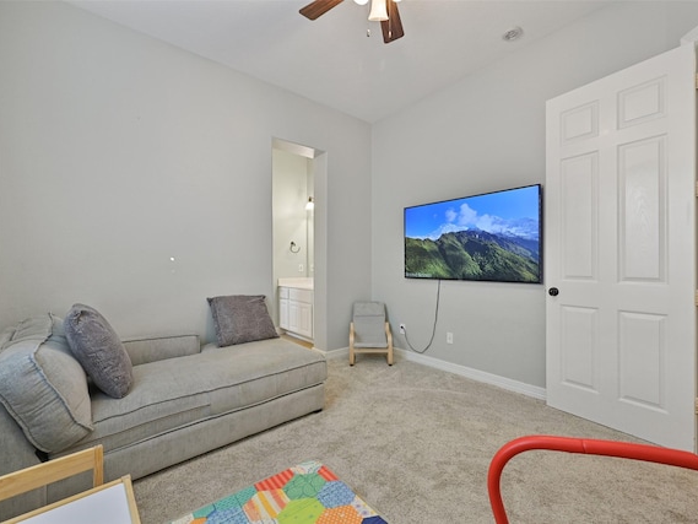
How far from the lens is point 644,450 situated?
26.4 inches

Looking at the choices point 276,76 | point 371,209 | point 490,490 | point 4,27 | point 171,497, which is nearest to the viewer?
point 490,490

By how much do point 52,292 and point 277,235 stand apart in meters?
3.20

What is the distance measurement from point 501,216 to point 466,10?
63.9 inches

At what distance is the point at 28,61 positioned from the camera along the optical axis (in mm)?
2149

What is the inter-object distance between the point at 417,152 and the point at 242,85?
1.99m

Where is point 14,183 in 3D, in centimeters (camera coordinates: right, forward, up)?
(-222, 210, 52)

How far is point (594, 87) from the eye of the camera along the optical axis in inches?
90.5

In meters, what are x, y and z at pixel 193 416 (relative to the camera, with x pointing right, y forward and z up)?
(-0.92, 1.88, -0.91)

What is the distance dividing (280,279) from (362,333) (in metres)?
1.97

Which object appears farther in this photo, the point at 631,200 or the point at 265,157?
the point at 265,157

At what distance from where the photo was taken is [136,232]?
8.43 ft

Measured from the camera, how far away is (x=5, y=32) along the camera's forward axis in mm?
2071

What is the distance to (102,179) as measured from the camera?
242 cm

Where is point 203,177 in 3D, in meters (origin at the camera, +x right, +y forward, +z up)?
(-1.34, 2.91, 0.78)

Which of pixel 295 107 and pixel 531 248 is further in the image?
pixel 295 107

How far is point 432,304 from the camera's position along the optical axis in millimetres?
3552

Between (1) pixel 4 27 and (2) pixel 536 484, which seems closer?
(2) pixel 536 484

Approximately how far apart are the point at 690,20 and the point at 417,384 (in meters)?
3.23

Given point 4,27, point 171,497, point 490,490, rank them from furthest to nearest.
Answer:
1. point 4,27
2. point 171,497
3. point 490,490

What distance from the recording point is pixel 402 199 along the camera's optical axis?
12.7 ft

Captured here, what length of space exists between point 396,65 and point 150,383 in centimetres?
328

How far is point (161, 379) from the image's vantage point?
1935mm
